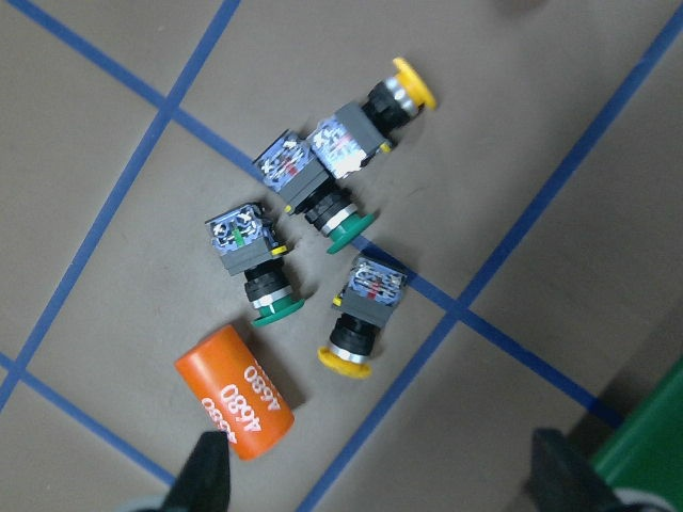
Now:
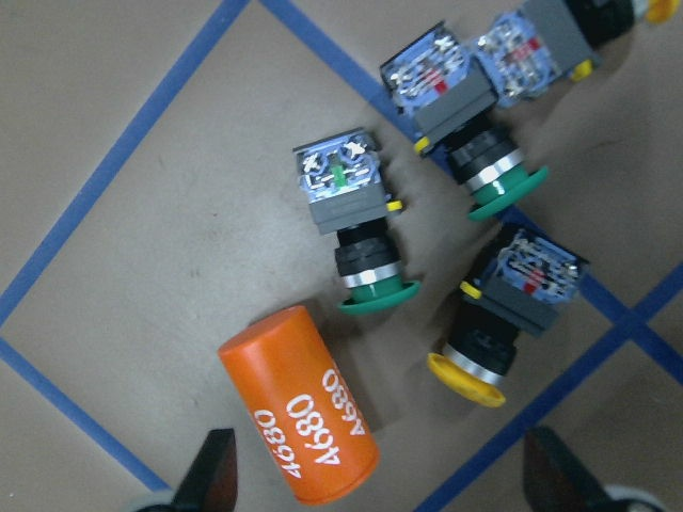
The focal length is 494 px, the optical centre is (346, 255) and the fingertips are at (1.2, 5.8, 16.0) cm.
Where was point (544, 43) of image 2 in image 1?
[353, 137]
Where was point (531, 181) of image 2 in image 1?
[361, 223]
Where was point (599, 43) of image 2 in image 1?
[388, 132]
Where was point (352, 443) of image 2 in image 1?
[270, 415]
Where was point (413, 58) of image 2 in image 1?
[272, 155]
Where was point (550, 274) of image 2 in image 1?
[382, 284]
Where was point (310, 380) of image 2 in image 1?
[234, 375]
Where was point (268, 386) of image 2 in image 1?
[207, 382]
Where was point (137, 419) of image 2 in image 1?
[130, 419]
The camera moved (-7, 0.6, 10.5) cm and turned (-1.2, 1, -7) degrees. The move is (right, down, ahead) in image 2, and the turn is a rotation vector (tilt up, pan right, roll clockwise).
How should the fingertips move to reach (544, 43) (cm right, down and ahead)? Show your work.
Match in image 1: (353, 137)
Lens distortion: small
With the camera's turn undone = (353, 137) rotated by (1.2, -1, 7) degrees = (359, 127)
Disparity in x = 359 - 544 = -185 px
Pixels from centre = 359 - 346 = 13 px
Depth = (focal length * move right - pixels from centre * move ahead) / disparity = (494 * (-7) - 13 * 10.5) / (-185) = (-3458 - 136.5) / (-185) = -3594.5 / (-185) = 19.4 cm
Right of the camera = (x - centre x) * depth / focal length = (544 - 346) * 19.4 / 494 = 7.8 cm
Down from the camera = (y - centre y) * depth / focal length = (43 - 255) * 19.4 / 494 = -8.3 cm
Offset = (right, down, depth) - fingertips = (7.8, -8.3, 19.4) - (1.2, 5.8, 16.0) = (6.6, -14.1, 3.4) cm
Between the fingers? no
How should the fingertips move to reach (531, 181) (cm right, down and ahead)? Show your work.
Match in image 1: (361, 223)
Lens distortion: small
With the camera's turn undone = (361, 223) rotated by (1.2, -1, 7) degrees = (357, 214)
Disparity in x = 357 - 531 = -174 px
Pixels from centre = 357 - 346 = 11 px
Depth = (focal length * move right - pixels from centre * move ahead) / disparity = (494 * (-7) - 11 * 10.5) / (-174) = (-3458 - 115.5) / (-174) = -3573.5 / (-174) = 20.5 cm
Right of the camera = (x - centre x) * depth / focal length = (531 - 346) * 20.5 / 494 = 7.7 cm
Down from the camera = (y - centre y) * depth / focal length = (181 - 255) * 20.5 / 494 = -3.1 cm
Offset = (right, down, depth) - fingertips = (7.7, -3.1, 20.5) - (1.2, 5.8, 16.0) = (6.5, -8.9, 4.5) cm
Between the fingers? no
